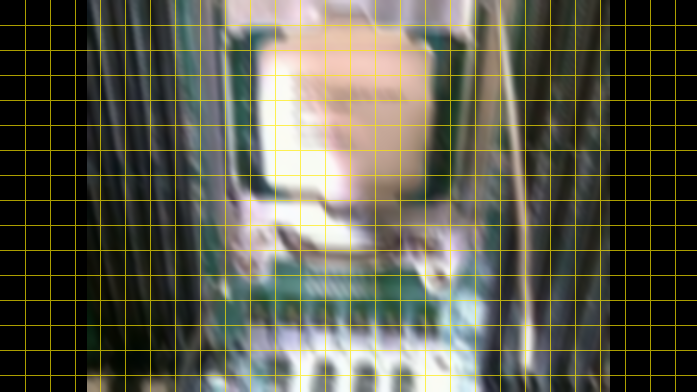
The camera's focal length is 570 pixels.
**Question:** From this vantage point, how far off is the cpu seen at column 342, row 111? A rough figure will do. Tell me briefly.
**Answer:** About 145 mm.

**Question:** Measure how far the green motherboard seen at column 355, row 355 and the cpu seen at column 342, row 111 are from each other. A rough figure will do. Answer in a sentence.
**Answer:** They're about 76 mm apart.

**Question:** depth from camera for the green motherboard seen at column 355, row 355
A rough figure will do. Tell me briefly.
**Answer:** 173 mm from the camera.

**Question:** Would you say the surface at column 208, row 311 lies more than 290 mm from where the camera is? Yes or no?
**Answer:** no

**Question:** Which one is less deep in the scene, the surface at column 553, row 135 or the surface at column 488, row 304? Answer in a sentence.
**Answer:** It looks like the surface at column 553, row 135 is nearer.

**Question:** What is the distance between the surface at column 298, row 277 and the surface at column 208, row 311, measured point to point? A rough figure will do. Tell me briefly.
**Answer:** Best guess: 29 mm.

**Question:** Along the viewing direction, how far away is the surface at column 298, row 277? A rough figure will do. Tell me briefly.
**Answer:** 172 mm from the camera.

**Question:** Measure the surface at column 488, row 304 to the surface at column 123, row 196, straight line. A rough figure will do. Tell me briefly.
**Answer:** Best guess: 113 mm.

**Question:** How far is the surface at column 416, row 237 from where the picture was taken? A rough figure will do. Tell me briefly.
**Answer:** Looks like 158 mm.

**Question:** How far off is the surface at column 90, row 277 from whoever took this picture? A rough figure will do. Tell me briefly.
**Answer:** Looks like 177 mm.

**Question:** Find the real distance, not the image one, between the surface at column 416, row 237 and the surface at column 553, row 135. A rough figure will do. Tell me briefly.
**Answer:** Close to 43 mm.

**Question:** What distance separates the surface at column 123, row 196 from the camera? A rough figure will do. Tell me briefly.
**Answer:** Depth: 166 mm.

